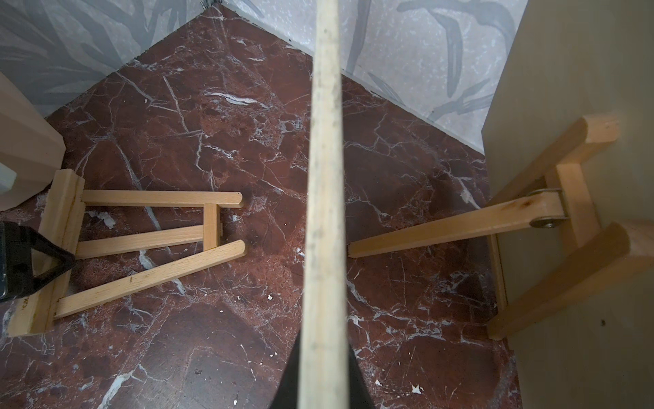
Query: How far back from the lens is the small wooden easel at column 141, row 234 (meters)? Reply in plain English.
Result: The small wooden easel at column 141, row 234 sits about 0.320m away.
Query: Work out whether point column 364, row 393 or point column 97, row 221 is the more distant one. Reply in plain English.
Result: It's point column 97, row 221.
Query: Which is at less depth: point column 422, row 321 or point column 276, row 37? Reply in plain English.
Result: Going with point column 422, row 321.
